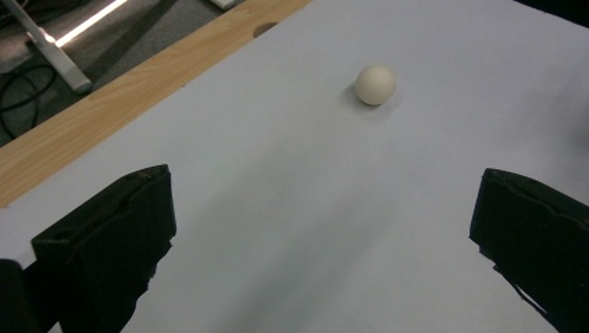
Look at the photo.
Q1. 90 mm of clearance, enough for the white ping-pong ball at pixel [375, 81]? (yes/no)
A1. yes

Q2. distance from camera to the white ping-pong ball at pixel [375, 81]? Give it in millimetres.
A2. Close to 295 mm.

